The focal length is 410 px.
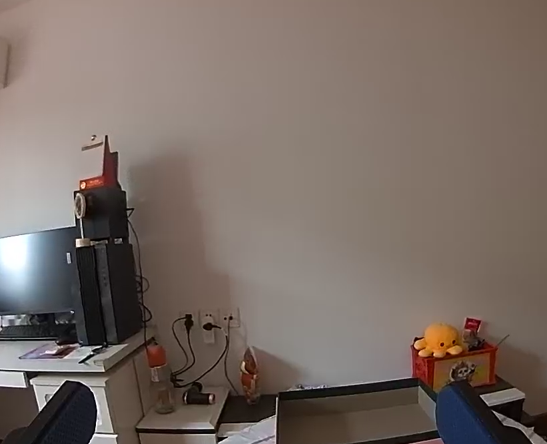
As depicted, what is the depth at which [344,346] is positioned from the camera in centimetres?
164.3

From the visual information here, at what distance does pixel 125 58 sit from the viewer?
176.8cm

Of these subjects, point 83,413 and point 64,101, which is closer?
point 83,413

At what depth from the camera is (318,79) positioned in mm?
1727

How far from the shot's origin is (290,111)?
5.640 ft

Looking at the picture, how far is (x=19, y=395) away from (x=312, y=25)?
7.547ft

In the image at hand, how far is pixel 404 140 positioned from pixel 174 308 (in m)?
1.219

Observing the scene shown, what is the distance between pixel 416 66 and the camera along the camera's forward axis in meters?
1.720

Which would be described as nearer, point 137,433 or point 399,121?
point 137,433

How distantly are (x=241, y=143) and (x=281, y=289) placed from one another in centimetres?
63.5

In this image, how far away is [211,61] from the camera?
1749 millimetres

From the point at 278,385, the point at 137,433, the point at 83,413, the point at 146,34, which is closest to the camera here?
the point at 83,413

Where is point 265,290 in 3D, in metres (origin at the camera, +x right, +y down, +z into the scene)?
(-0.033, 0.280, 1.667)

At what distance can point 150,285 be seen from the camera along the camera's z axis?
5.519 ft

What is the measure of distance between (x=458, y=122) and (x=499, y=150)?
236 millimetres

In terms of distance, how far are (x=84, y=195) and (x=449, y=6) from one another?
1.895 meters

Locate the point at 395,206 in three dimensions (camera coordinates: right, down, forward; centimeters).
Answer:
(51.1, -7.3, 167.8)

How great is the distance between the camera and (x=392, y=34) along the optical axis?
68.27 inches

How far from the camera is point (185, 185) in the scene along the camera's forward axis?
1709mm

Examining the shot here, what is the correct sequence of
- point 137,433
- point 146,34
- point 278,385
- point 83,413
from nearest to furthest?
1. point 83,413
2. point 137,433
3. point 278,385
4. point 146,34

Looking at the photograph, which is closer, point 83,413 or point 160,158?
point 83,413

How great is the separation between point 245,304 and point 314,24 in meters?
1.301

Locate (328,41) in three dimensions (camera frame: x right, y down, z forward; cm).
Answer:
(25.2, -82.8, 174.0)
